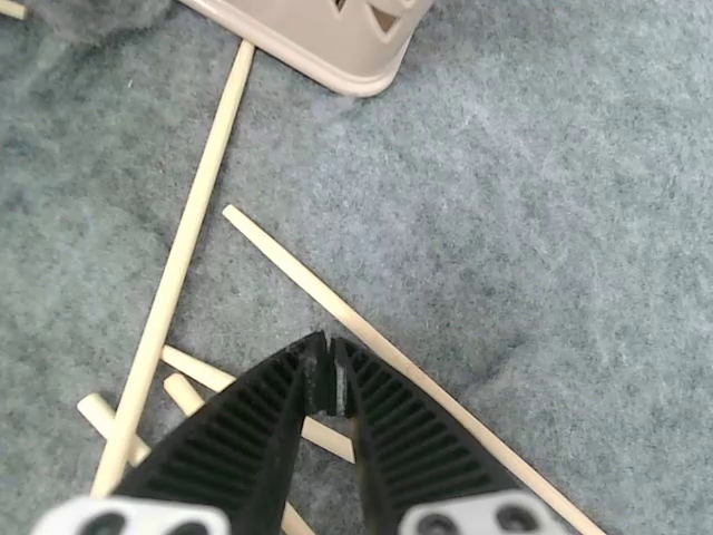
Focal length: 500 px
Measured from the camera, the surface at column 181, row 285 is 5.7in away.
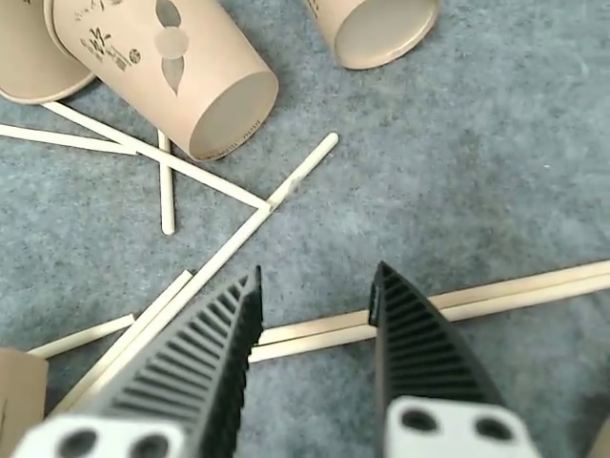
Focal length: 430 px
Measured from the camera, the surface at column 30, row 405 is 6.0in away.
